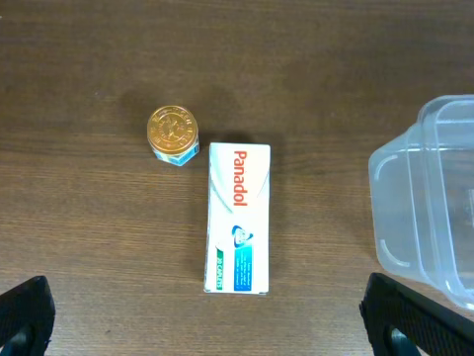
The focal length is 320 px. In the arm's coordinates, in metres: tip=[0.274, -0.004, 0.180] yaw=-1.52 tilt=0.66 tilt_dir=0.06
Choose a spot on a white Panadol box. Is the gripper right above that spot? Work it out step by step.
White Panadol box: pixel (237, 247)
Where the gripper would land: (210, 263)
Offset right in the picture: about 0.022 m
Offset up in the picture: about 0.012 m
Picture right, in the arm's axes = (cos(yaw), sin(yaw)) = (cos(-1.52), sin(-1.52)) = (0.051, -0.999)
Picture up, in the arm's axes = (-sin(yaw), cos(yaw)) = (0.999, 0.051)
Move = offset right * picture right + offset up * picture up = 0.022 * (0.051, -0.999) + 0.012 * (0.999, 0.051) = (0.013, -0.021) m
Target = tip + move = (0.274, -0.004) + (0.013, -0.021) = (0.287, -0.025) m
Distance to move = sqrt(0.013^2 + (-0.021)^2) = 0.025 m
Lined up (within 0.02 m)? 0.025 >= 0.02, so no
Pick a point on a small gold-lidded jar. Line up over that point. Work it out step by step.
Small gold-lidded jar: pixel (172, 127)
Where the gripper would land: (210, 263)
Offset right in the picture: about -0.031 m
Offset up in the picture: about 0.103 m
Picture right, in the arm's axes = (cos(yaw), sin(yaw)) = (cos(-1.52), sin(-1.52)) = (0.051, -0.999)
Picture up, in the arm's axes = (-sin(yaw), cos(yaw)) = (0.999, 0.051)
Move = offset right * picture right + offset up * picture up = -0.031 * (0.051, -0.999) + 0.103 * (0.999, 0.051) = (0.101, 0.036) m
Target = tip + move = (0.274, -0.004) + (0.101, 0.036) = (0.375, 0.032) m
Distance to move = sqrt(0.101^2 + 0.036^2) = 0.107 m
Lined up to begin with (within 0.02 m)? 0.107 >= 0.02, so no
